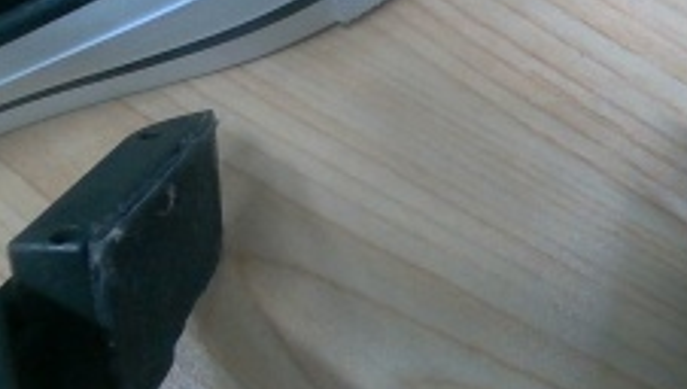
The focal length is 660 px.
Q: From where this photo was taken, how far away is the point at (x=107, y=180) (mm)? Answer in JSON.
A: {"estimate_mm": 75}
Q: Depth of the point at (x=351, y=332) minus depth of the point at (x=150, y=199) (mm)? Answer in JSON.
A: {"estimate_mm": 29}
Q: distance camera the point at (x=144, y=211)
I need it in mm. Answer in JSON.
A: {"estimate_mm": 71}
Q: Any idea how far the point at (x=150, y=199) is from the point at (x=117, y=323) (mm)? Answer in JSON.
A: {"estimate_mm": 13}
Q: Which of the two, the point at (x=679, y=351) or the point at (x=117, y=323), is further from the camera? Answer in JSON.
A: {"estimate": "point at (x=679, y=351)"}
Q: If you stretched a string from the point at (x=351, y=332) straight to the point at (x=679, y=351), how long would it be (mm)? Answer in JSON.
A: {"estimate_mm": 48}
Q: how far apart the point at (x=107, y=180) and the point at (x=144, y=211)
I need it in mm. Answer in JSON.
A: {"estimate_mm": 7}
